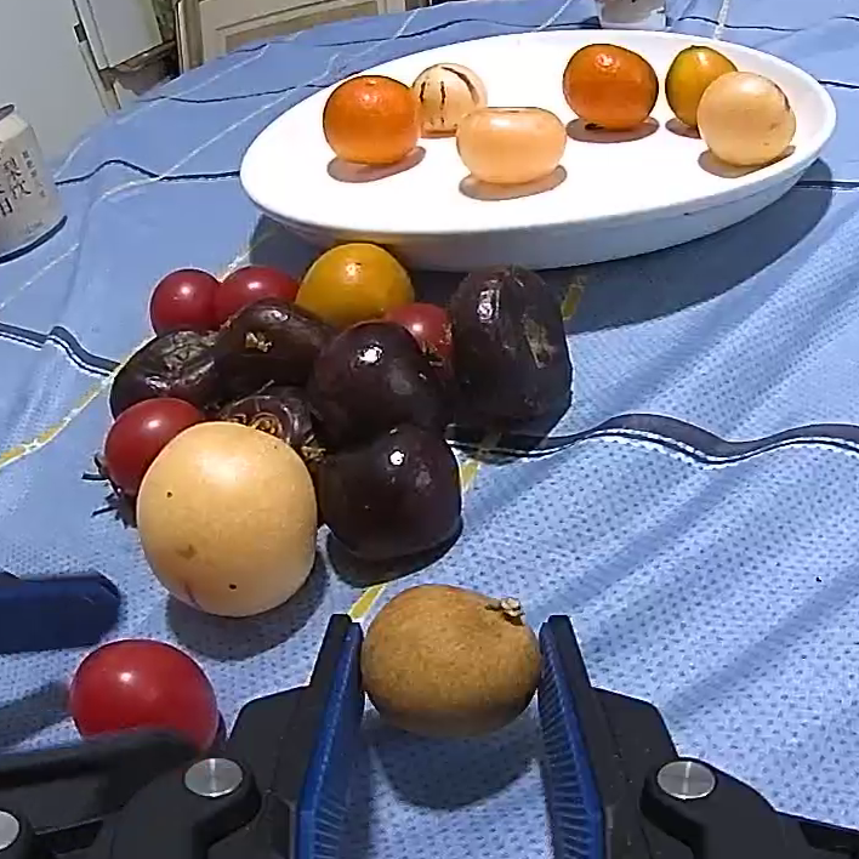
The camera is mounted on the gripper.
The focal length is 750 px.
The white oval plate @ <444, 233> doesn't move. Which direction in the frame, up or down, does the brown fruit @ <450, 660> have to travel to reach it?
Up.

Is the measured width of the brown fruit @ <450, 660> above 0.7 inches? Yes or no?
Yes.

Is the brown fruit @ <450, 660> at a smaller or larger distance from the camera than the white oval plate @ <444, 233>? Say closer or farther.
Closer.

